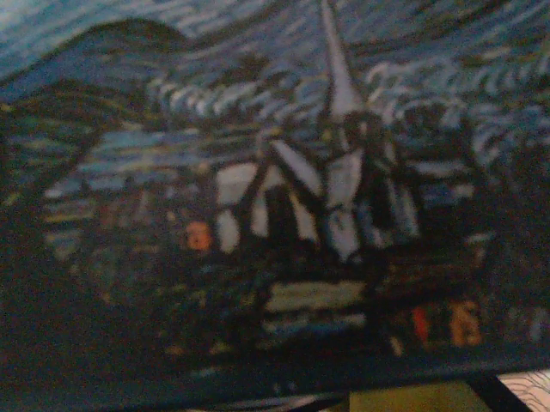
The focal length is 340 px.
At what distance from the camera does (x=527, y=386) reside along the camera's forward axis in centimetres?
9.1
